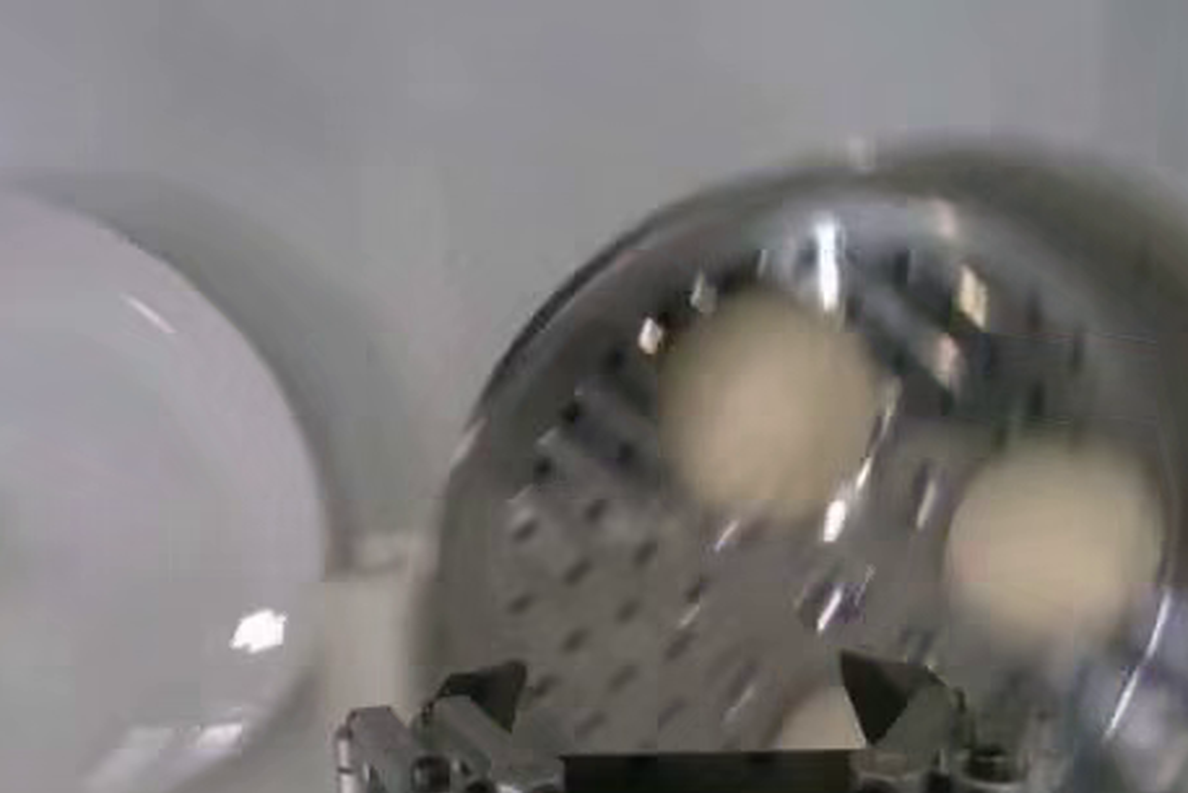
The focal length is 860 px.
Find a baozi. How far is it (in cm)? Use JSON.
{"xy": [775, 399], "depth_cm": 27.3}
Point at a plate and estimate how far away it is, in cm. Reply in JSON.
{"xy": [63, 523], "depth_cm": 43.0}
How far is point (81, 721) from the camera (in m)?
0.454
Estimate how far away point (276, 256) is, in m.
0.411
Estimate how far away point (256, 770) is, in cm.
48.1
